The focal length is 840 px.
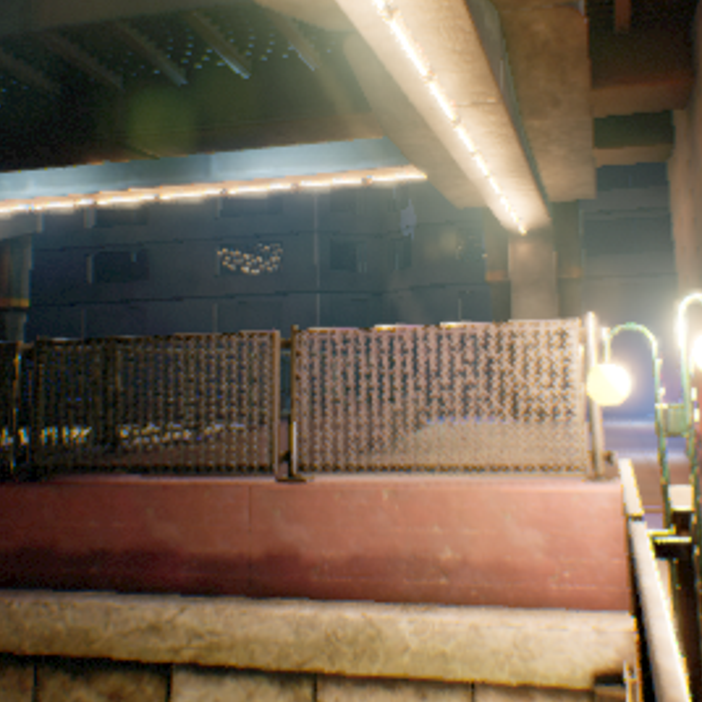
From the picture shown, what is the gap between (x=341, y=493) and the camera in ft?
23.0

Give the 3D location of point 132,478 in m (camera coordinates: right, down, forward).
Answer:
(-1.94, 1.06, 7.88)

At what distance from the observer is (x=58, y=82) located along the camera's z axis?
20.8 m

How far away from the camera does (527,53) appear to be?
14569 millimetres

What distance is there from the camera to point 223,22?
691 inches

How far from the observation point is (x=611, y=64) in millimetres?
17288

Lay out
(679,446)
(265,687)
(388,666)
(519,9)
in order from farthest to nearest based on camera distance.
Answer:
(679,446) → (519,9) → (265,687) → (388,666)

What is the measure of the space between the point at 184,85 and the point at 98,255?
2744 cm

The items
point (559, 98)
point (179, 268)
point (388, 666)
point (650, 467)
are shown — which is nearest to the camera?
point (388, 666)

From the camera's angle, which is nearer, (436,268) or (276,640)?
(276,640)

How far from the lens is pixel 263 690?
22.8 feet

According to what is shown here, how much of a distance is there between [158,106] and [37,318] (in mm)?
28525

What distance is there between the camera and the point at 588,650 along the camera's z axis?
6.10 meters

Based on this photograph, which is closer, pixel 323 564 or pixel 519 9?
pixel 323 564

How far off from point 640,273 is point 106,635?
33982 millimetres

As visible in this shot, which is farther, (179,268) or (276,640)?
(179,268)

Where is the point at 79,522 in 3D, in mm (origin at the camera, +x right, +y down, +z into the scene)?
(-2317, 1397, 7677)

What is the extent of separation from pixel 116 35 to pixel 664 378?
52.2 ft

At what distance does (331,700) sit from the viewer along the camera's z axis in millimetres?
6804

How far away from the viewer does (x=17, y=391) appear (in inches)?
312

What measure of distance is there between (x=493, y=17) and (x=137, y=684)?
34.0ft

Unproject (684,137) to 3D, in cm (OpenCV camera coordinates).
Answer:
(806, -519, 1925)

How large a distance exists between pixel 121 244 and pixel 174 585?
130 feet
